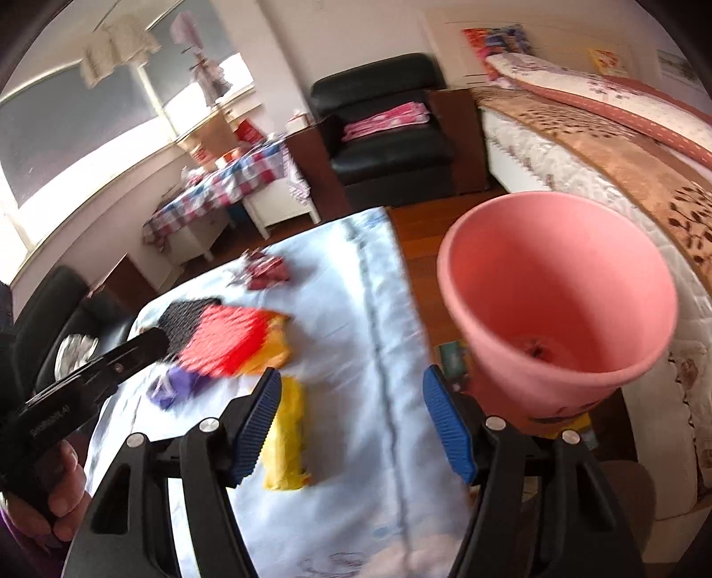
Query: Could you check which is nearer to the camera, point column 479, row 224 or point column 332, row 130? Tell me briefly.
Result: The nearer one is point column 479, row 224.
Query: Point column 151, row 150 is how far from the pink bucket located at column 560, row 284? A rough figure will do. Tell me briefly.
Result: It comes to 260 cm.
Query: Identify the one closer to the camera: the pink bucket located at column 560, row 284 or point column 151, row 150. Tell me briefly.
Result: Closer: the pink bucket located at column 560, row 284
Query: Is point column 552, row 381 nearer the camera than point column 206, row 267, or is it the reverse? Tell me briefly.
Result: The closer one is point column 552, row 381.
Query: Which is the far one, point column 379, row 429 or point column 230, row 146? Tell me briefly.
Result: Point column 230, row 146 is further away.
